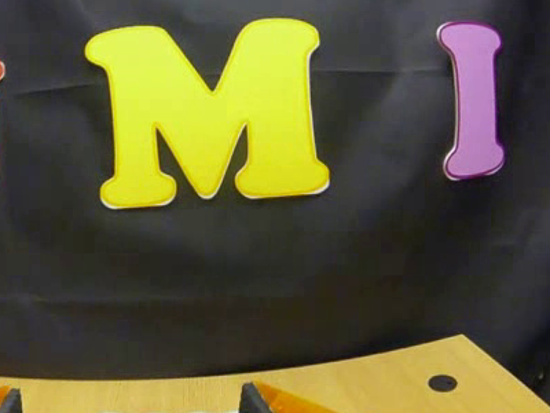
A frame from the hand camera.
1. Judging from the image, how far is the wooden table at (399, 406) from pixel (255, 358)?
0.260 m
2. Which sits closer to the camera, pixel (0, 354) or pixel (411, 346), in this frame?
pixel (0, 354)
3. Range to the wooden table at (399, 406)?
0.599 m
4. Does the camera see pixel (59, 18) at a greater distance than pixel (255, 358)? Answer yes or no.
no
